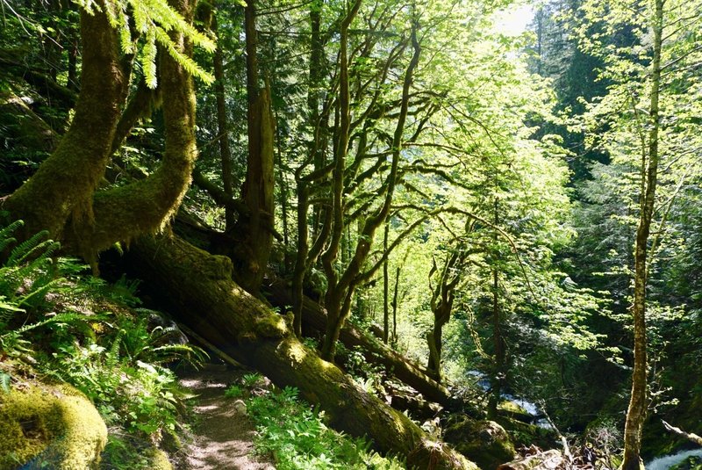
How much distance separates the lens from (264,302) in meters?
9.28

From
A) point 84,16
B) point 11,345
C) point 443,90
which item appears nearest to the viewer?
point 11,345

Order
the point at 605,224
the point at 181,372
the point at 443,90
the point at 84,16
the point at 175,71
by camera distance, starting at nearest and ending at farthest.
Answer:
1. the point at 84,16
2. the point at 175,71
3. the point at 181,372
4. the point at 443,90
5. the point at 605,224

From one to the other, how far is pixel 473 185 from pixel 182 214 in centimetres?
720

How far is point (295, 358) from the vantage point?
270 inches

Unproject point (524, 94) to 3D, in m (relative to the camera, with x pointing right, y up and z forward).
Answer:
(3.86, 3.13, 9.42)

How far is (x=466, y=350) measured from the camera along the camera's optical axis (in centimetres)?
2372

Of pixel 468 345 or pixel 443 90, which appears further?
pixel 468 345

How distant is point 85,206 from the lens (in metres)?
4.83

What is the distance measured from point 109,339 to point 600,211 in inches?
904

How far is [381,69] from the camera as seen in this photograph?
9.19 meters

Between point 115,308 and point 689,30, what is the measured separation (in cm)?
1043

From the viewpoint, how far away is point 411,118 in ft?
45.4

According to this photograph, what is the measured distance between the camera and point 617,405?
17.3 meters

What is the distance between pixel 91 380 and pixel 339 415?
4.08 meters

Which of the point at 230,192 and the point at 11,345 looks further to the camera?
the point at 230,192

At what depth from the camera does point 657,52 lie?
7145mm

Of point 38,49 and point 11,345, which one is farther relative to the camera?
point 38,49

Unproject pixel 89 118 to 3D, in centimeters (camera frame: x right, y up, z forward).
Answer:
(-283, 126, 457)

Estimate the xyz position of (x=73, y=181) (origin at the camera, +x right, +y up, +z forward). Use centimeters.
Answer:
(-293, 56, 446)

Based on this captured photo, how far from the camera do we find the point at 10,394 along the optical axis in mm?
2582

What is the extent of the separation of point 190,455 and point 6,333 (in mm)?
2155

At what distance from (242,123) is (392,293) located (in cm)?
1897
